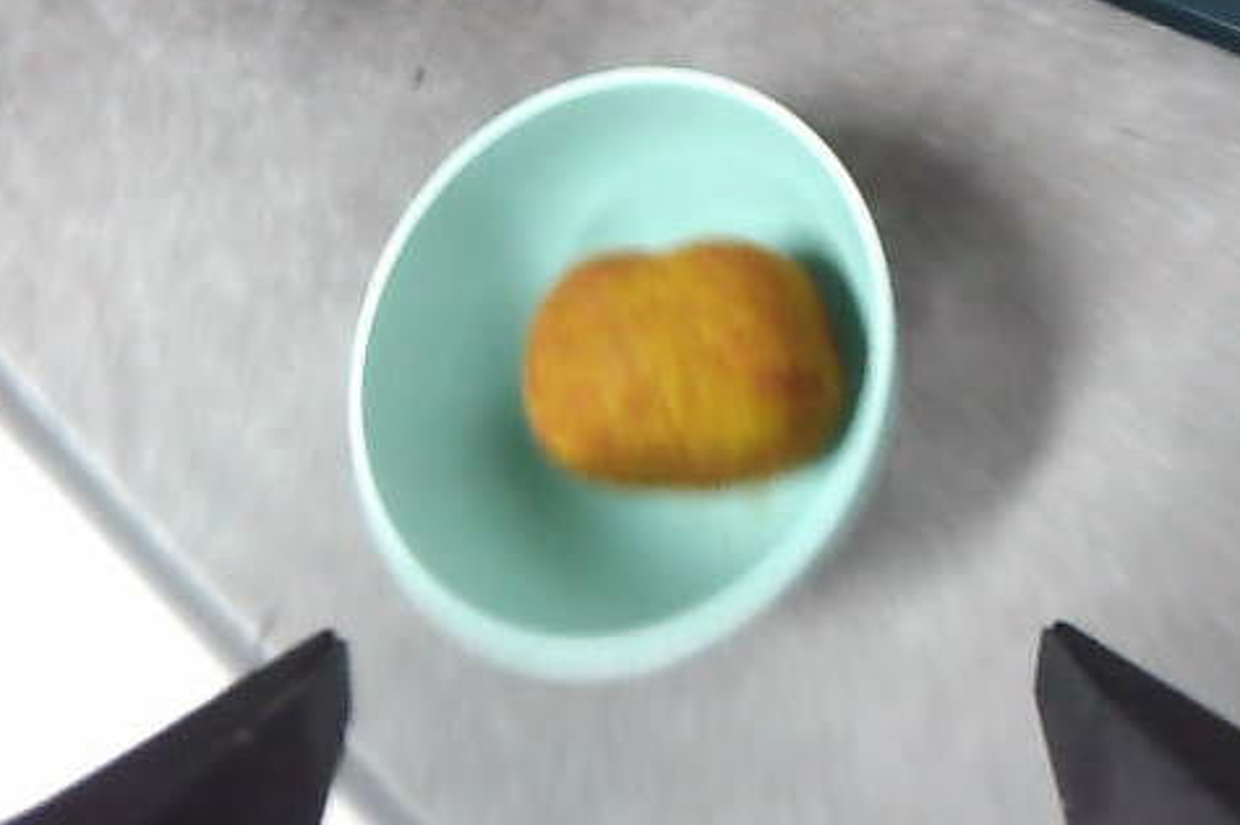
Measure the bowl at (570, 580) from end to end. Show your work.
Real span: about 12.6 cm
Edges: (622, 69), (622, 674)
Apparent span = 674 - 69 = 605 px
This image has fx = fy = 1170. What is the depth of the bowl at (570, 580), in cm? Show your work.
Depth = focal length * real span / apparent span = 1170 * 12.6 / 605 = 24.4 cm
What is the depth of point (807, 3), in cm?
29.9
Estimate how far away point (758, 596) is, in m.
0.219
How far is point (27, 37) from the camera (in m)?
0.421
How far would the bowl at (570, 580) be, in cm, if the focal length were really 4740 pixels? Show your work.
Depth = focal length * real span / apparent span = 4740 * 12.6 / 605 = 98.7 cm
